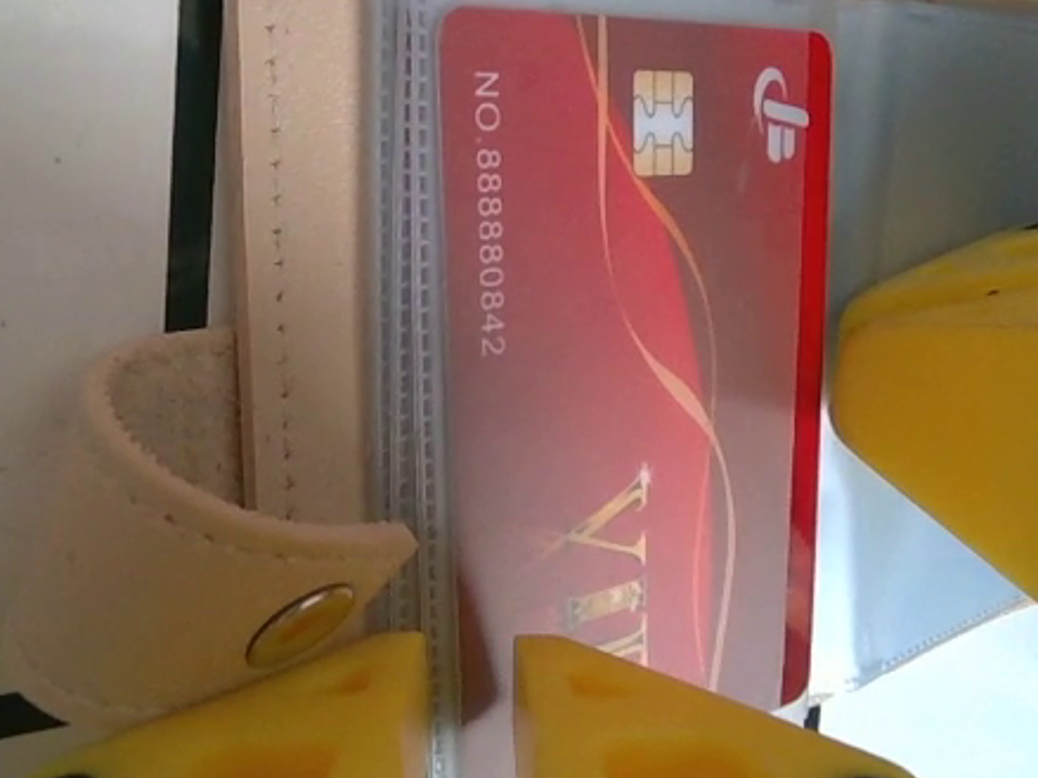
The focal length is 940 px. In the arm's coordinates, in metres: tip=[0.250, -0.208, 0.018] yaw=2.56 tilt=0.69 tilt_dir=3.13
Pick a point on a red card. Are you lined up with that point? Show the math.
Red card: at (627, 355)
Going straight down, the gripper lands at: (461, 670)
Offset right in the picture ≈ 0.020 m
Offset up in the picture ≈ 0.031 m
Picture right, in the arm's axes = (cos(yaw), sin(yaw)) = (cos(2.56), sin(2.56)) = (-0.836, 0.549)
Picture up, in the arm's axes = (-sin(yaw), cos(yaw)) = (-0.549, -0.836)
Move = offset right × picture right + offset up × picture up = 0.020 × (-0.836, 0.549) + 0.031 × (-0.549, -0.836) = (-0.034, -0.015) m
Target = tip + move = (0.250, -0.208) + (-0.034, -0.015) = (0.216, -0.223) m
Length of the move = √((-0.034)² + (-0.015)²) = 0.037 m
Lined up (within 0.02 m)? 0.037 ≥ 0.02, so no
